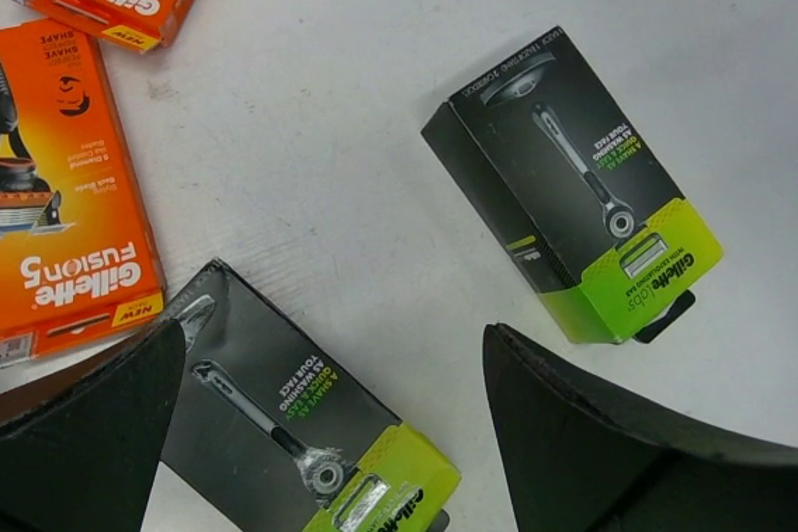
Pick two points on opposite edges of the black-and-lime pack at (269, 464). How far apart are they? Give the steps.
Physical span ≈ 9.7 cm
Endpoints: (224, 516), (349, 372)
Span in pixels = √((349 - 224)² + (516 - 372)²) = 191 px
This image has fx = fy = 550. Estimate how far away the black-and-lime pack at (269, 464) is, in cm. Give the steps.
Distance = focal length · physical span / span in pixels = 550 · 9.7 / 191 = 27.9 cm
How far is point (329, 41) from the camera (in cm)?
37.9
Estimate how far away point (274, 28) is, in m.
0.37
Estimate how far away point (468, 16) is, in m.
0.40
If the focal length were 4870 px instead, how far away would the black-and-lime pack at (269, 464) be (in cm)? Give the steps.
Distance = focal length · physical span / span in pixels = 4870 · 9.7 / 191 = 247.3 cm
